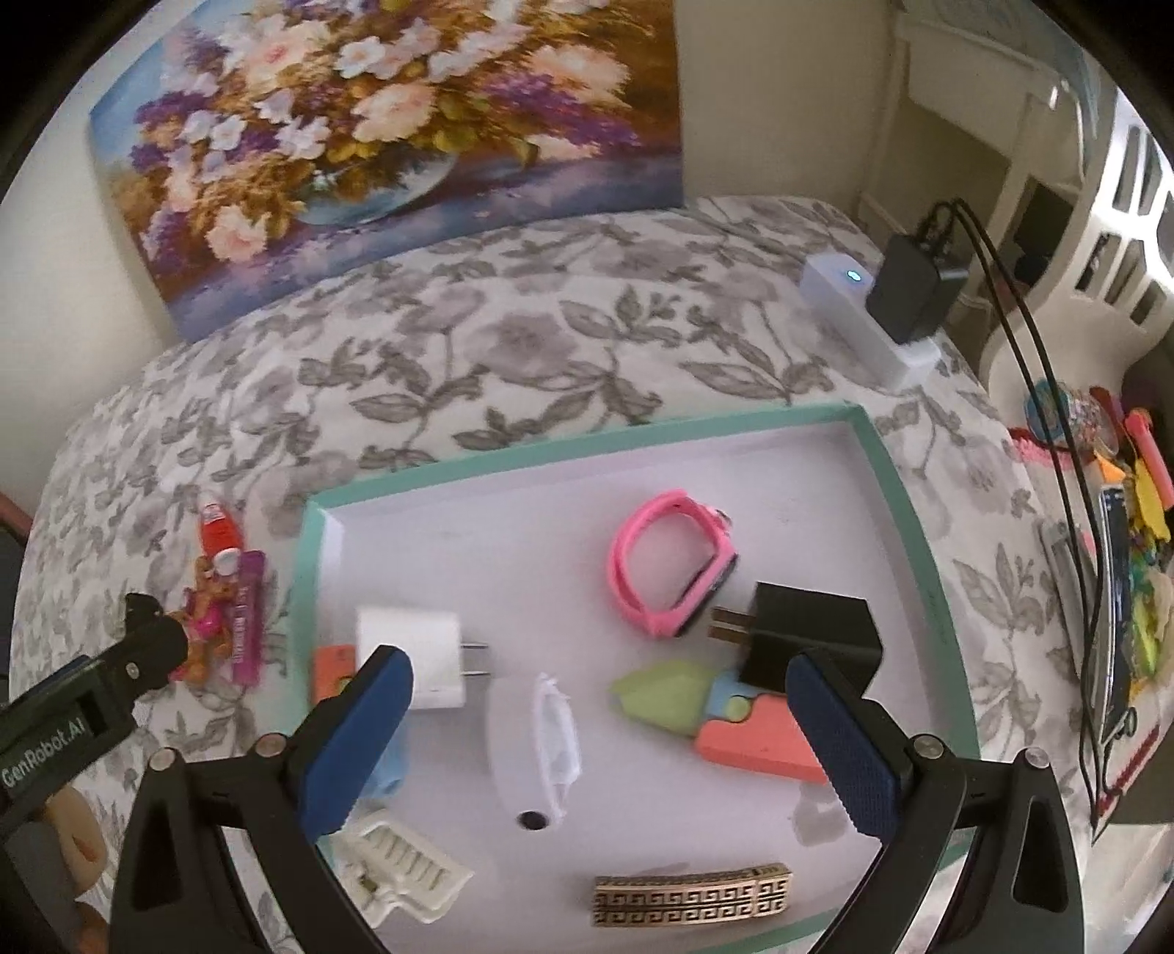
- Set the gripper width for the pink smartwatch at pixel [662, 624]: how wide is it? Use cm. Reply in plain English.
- Maybe 5 centimetres.
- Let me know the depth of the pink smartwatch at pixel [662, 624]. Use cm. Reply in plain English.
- Approximately 17 centimetres.
